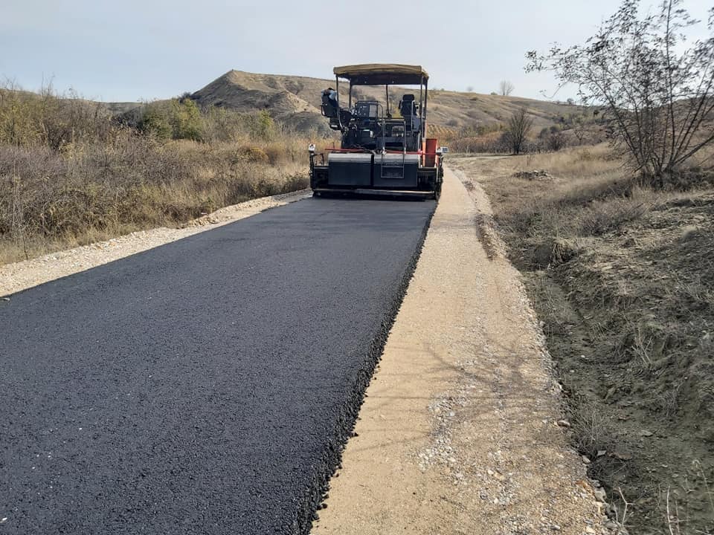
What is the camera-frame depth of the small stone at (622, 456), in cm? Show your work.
Edges: (611, 453), (631, 458)
True span across the view ≈ 11.0 cm
Apparent span = sqrt((631 - 611)^2 + (458 - 453)^2) = 21 px
Focal length ≈ 490 px
Depth = focal length * true span / apparent span = 490 * 11.0 / 21 = 256.7 cm
